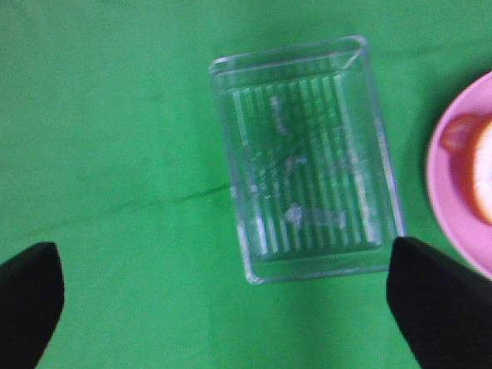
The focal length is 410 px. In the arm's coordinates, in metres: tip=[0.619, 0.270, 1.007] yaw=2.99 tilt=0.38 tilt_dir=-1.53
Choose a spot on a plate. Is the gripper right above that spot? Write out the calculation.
Plate: at (469, 233)
Spot straight below the gripper: (240, 196)
Offset right in the image: about 0.202 m
Offset up in the image: about -0.027 m
Image right, in the arm's axes = (cos(yaw), sin(yaw)) = (cos(2.99), sin(2.99)) = (-0.989, 0.151)
Image up, in the arm's axes = (-sin(yaw), cos(yaw)) = (-0.151, -0.989)
Move = offset right * image right + offset up * image up = 0.202 * (-0.989, 0.151) + (-0.027) * (-0.151, -0.989) = (-0.196, 0.057) m
Goal = tip + move = (0.619, 0.270) + (-0.196, 0.057) = (0.423, 0.327) m
Length of the move = sqrt((-0.196)^2 + 0.057^2) = 0.204 m
Lined up (within 0.02 m)? 0.204 >= 0.02, so no
